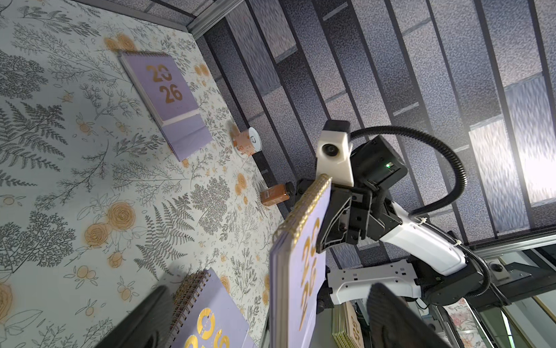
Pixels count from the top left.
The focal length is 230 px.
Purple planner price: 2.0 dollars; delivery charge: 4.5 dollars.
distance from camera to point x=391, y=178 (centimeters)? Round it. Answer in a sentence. It's roughly 37 centimetres from the lens.
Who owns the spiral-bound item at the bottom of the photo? The photo does not show that.
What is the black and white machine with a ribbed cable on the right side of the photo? A robotic arm.
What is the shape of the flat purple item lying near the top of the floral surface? Rectangular.
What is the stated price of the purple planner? 2.0 dollars.
